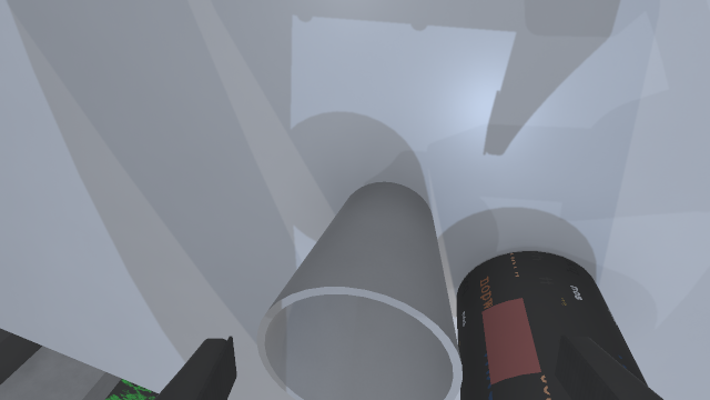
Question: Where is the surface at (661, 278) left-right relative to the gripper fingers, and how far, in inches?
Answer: Right by 5.7 inches.

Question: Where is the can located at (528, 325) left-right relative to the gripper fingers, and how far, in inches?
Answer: Right by 2.4 inches.

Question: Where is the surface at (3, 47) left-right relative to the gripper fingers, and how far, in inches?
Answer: Left by 7.8 inches.

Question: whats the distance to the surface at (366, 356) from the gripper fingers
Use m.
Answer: About 0.070 metres.

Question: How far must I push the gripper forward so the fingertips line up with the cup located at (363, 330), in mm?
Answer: About 66 millimetres.

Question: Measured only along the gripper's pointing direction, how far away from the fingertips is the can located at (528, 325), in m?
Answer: About 0.047 metres.

